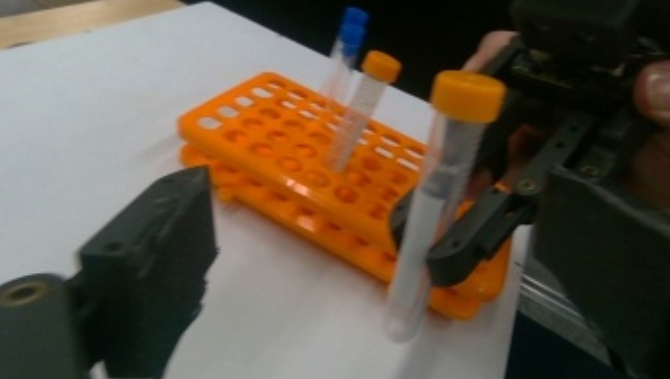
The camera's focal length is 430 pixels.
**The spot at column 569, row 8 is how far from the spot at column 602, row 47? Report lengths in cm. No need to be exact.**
approximately 2 centimeters

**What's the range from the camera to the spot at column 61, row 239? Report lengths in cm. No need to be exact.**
approximately 26 centimeters

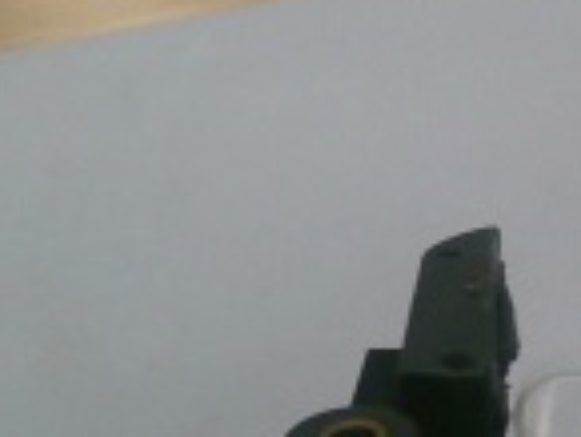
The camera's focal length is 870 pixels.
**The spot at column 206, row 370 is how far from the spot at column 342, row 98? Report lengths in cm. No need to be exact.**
approximately 13 centimeters

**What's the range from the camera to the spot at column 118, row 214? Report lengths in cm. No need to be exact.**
approximately 29 centimeters

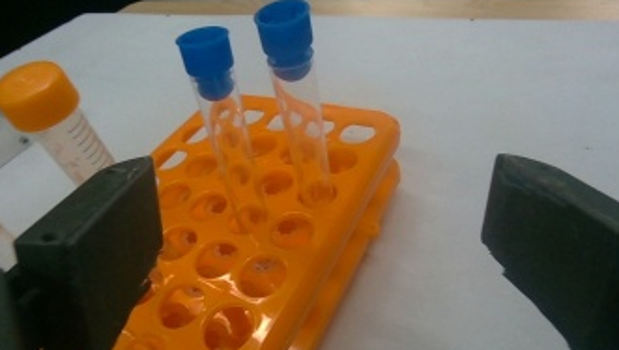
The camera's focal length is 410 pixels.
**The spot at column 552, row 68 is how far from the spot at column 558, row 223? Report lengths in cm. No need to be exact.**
approximately 27 centimeters

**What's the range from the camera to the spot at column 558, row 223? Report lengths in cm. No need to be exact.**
approximately 8 centimeters

